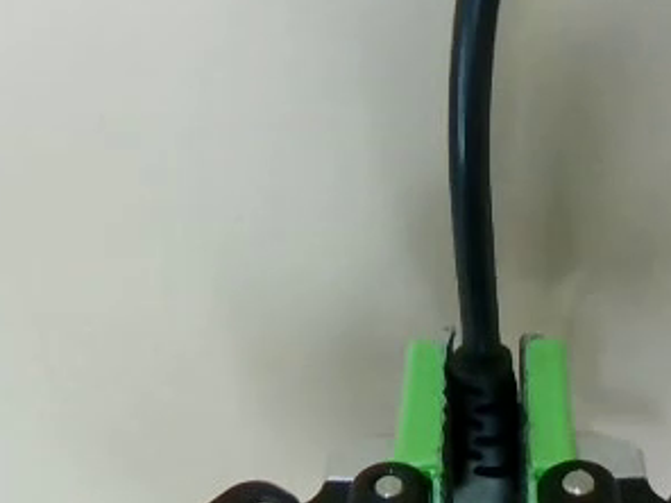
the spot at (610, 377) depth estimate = 18.7 centimeters.
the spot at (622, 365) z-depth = 18.5 centimeters.
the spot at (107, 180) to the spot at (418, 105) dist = 7.8 centimeters.
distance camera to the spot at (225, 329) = 20.2 centimeters.
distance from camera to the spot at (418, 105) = 17.4 centimeters.
